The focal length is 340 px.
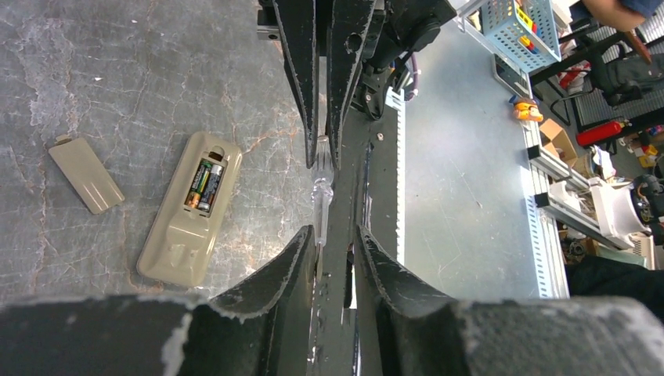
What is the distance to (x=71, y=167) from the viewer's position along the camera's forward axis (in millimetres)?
245

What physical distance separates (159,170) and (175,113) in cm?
5.7

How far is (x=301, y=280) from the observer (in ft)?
0.293

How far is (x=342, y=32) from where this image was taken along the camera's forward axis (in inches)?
6.58

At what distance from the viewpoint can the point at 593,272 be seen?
85.3cm

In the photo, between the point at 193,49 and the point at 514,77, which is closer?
the point at 193,49

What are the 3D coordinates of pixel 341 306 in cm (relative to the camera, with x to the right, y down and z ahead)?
(0.5, 12.3, 35.4)

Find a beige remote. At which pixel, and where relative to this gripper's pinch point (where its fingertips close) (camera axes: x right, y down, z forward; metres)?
(174, 235), offset (-0.123, 0.017, 0.109)

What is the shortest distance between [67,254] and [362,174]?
0.300 m

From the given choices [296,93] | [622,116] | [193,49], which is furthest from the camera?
[622,116]

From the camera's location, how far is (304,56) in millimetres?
175

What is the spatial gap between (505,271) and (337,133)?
0.478 metres

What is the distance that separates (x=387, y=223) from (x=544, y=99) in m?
3.667

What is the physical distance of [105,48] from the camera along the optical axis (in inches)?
11.40

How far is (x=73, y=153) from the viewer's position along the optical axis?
24.7 cm

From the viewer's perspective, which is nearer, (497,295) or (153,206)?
(153,206)

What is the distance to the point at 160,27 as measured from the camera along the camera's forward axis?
32.5 centimetres

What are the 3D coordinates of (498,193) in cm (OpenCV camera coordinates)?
(29.3, 0.7, 61.4)
